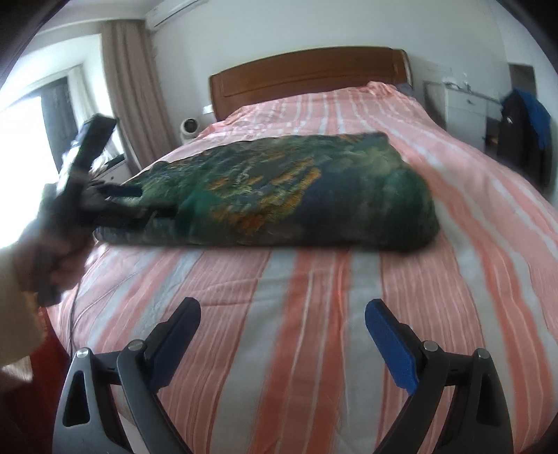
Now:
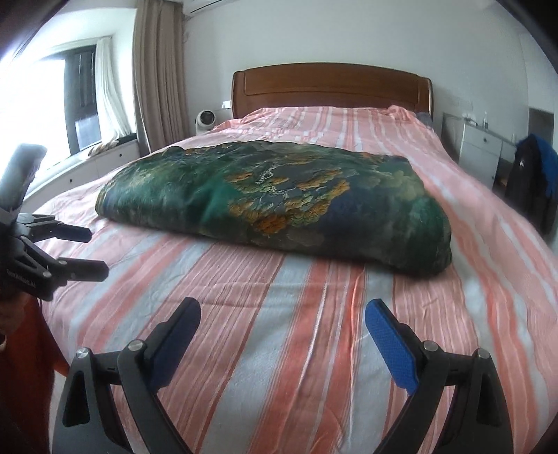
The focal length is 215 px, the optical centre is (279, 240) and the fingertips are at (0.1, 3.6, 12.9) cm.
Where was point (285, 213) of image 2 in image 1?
[261, 210]
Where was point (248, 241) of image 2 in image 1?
[234, 243]
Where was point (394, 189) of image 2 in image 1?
[366, 167]
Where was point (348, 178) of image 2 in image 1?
[319, 165]
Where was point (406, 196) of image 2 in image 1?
[379, 172]
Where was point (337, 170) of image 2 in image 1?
[308, 159]
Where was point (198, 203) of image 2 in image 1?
[184, 214]
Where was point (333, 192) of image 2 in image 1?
[304, 182]
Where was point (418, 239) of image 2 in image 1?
[396, 213]
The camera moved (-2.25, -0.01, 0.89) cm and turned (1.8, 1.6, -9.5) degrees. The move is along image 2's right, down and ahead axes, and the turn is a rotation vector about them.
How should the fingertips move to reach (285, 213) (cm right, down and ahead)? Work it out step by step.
Same point in image 1: (261, 210)
Lens distortion: small
Without the rotation = (261, 210) rotated by (-1.8, -1.6, 9.5) degrees = (260, 214)
Disparity in x = 260 - 285 = -25 px
Pixels from centre = 260 - 279 = -19 px
Depth = (focal length × move right - pixels from centre × move ahead) / disparity = (215 × (-2.25) - (-19) × 0.89) / (-25) = (-483.75 - (-16.91)) / (-25) = -466.84 / (-25) = 18.7 cm
Right of the camera = (x - centre x) × depth / focal length = (285 - 279) × 18.7 / 215 = 0.5 cm
Down from the camera = (y - centre y) × depth / focal length = (213 - 240) × 18.7 / 215 = -2.3 cm
From the fingertips = (right, down, depth) - fingertips = (0.5, -2.3, 18.7) - (0.1, 3.6, 12.9) = (0.4, -5.9, 5.8) cm
Between the fingers? no
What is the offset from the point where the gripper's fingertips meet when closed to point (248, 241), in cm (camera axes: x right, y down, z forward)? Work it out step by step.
Same point in image 1: (234, 243)
Lens distortion: small
Without the rotation = (234, 243) rotated by (-1.8, -1.6, 9.5) degrees = (227, 242)
Disparity in x = 227 - 248 = -21 px
Pixels from centre = 227 - 279 = -52 px
Depth = (focal length × move right - pixels from centre × move ahead) / disparity = (215 × (-2.25) - (-52) × 0.89) / (-21) = (-483.75 - (-46.28)) / (-21) = -437.47 / (-21) = 20.8 cm
Right of the camera = (x - centre x) × depth / focal length = (248 - 279) × 20.8 / 215 = -3.0 cm
Down from the camera = (y - centre y) × depth / focal length = (241 - 240) × 20.8 / 215 = 0.1 cm
From the fingertips = (right, down, depth) - fingertips = (-3.0, 0.1, 20.8) - (0.1, 3.6, 12.9) = (-3.1, -3.5, 7.9) cm
Between the fingers? no
